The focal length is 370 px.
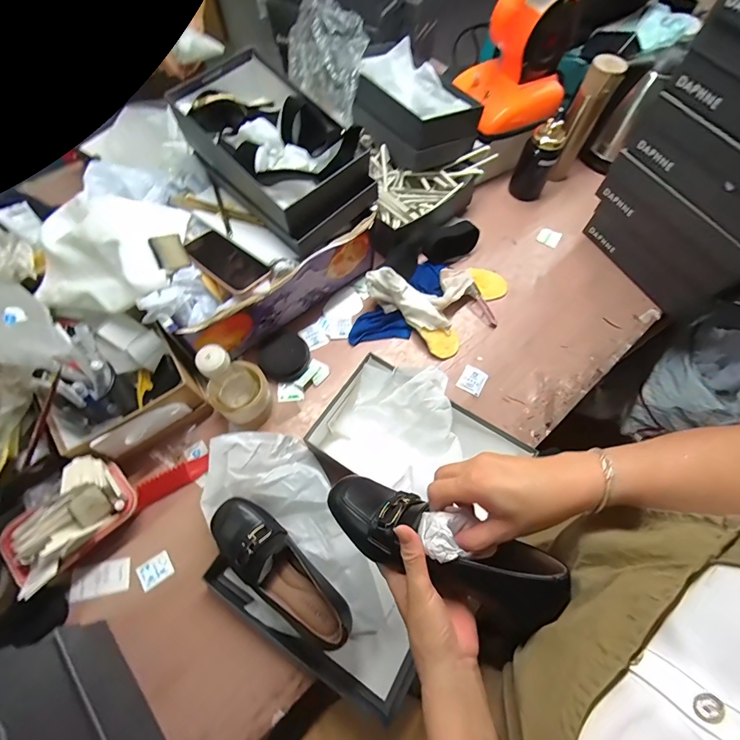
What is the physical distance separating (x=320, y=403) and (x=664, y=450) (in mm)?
489

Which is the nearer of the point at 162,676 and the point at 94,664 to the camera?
the point at 94,664

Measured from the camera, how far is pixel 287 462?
1.819 ft

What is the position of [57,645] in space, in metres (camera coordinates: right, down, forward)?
(-0.358, 0.316, 0.427)

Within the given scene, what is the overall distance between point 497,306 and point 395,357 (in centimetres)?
23.6

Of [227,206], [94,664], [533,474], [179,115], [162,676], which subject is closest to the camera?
[533,474]

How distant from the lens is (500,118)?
31.87 inches

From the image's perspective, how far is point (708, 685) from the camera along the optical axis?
0.575ft

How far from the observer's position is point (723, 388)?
769mm

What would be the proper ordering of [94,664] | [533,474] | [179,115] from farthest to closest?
1. [179,115]
2. [94,664]
3. [533,474]

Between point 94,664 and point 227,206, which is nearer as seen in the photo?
point 94,664

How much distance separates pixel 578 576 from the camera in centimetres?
30.5

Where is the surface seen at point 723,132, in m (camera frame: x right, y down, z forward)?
(0.523, -0.351, 0.552)

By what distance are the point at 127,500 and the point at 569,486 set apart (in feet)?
1.84

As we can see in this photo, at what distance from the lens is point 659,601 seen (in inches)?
8.46

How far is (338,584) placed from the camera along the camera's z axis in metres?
0.53

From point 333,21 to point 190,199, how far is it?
1.287ft

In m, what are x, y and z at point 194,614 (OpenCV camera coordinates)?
(-0.258, 0.360, 0.548)

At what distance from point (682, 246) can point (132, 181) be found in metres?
0.96

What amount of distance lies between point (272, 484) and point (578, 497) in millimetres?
389

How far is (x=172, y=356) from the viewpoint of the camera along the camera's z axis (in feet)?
1.89

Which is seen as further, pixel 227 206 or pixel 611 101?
pixel 611 101

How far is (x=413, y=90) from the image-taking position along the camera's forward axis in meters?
0.70
